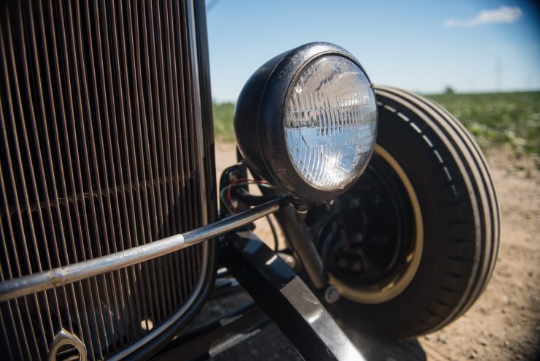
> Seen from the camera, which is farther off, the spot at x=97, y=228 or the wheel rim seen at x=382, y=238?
The wheel rim seen at x=382, y=238, by depth.
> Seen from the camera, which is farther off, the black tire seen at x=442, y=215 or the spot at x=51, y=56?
The black tire seen at x=442, y=215, by depth.
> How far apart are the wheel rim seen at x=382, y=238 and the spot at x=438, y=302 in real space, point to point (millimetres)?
It comes to 199 millimetres.
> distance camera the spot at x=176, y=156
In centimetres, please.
85.0 centimetres from the camera.
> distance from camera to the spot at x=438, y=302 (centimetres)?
Estimated at 107.4 centimetres.
